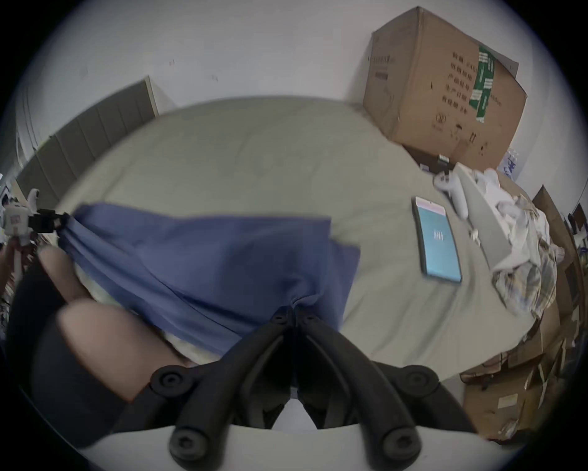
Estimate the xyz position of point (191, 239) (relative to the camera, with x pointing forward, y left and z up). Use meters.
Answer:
(0.208, 0.135, -0.005)

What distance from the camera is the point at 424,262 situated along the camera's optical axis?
199 mm

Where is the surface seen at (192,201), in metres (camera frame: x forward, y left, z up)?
(0.257, 0.167, 0.056)

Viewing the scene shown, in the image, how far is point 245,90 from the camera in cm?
83.2

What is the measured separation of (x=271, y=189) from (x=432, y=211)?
0.975 ft

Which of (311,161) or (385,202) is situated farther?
(311,161)

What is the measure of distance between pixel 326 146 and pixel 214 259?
0.351m

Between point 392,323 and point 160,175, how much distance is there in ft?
1.626

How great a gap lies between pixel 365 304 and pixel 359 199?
17.0cm

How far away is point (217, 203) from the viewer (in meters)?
0.254

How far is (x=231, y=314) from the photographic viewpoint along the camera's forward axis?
15.9 cm

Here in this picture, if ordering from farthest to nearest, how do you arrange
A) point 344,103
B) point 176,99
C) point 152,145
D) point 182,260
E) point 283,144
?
point 176,99 → point 344,103 → point 152,145 → point 283,144 → point 182,260

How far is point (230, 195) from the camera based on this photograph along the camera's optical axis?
10.45 inches

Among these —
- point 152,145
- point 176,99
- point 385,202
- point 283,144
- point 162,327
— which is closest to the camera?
point 162,327

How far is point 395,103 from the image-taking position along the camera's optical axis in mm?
398

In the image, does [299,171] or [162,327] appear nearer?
[162,327]

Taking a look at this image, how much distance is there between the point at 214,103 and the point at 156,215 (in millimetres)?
952

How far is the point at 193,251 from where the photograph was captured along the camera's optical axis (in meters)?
0.196

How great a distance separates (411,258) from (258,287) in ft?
0.669

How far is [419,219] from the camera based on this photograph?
248 millimetres

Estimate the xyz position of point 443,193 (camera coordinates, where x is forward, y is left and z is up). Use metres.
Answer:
(0.312, -0.356, 0.100)

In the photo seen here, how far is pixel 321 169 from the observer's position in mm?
318

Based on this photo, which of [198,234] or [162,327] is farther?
[198,234]
